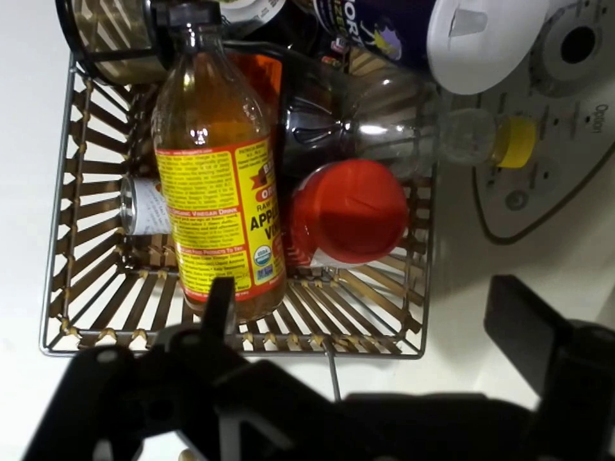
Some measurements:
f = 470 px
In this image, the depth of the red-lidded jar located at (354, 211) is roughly twenty-eight centimetres.
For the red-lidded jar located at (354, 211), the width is eight centimetres.
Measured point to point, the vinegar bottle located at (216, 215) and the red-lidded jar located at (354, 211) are eight centimetres apart.
